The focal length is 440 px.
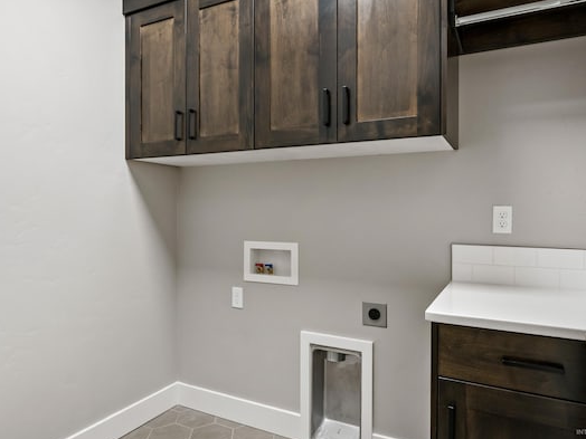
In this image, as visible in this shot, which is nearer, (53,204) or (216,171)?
(53,204)

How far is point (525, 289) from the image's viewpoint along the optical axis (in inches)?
66.8

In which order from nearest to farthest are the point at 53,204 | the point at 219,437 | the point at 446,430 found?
1. the point at 446,430
2. the point at 53,204
3. the point at 219,437

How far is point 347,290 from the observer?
210cm

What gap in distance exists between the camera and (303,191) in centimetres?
218

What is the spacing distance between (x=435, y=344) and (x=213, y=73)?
4.64ft

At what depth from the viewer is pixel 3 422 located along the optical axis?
167 centimetres

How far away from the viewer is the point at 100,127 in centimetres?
204

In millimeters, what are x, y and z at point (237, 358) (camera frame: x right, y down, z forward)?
(-306, 763, 2387)

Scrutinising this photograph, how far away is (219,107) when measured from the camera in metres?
1.90

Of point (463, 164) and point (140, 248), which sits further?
point (140, 248)

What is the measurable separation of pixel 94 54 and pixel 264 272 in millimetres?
1350

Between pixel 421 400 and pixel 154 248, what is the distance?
5.04ft

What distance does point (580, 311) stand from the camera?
1.37 m

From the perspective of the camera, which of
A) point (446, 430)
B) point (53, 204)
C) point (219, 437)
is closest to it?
point (446, 430)

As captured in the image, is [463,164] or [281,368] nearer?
[463,164]

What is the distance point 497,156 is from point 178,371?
205 cm

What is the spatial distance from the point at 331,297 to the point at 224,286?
2.09ft

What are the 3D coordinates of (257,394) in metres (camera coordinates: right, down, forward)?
(-0.19, 0.94, 2.33)

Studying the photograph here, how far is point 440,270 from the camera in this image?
1.90 metres

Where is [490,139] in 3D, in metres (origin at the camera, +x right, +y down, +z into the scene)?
(0.80, -0.33, 1.80)

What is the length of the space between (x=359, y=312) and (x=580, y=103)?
4.00ft

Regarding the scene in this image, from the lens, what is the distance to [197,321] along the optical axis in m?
2.51
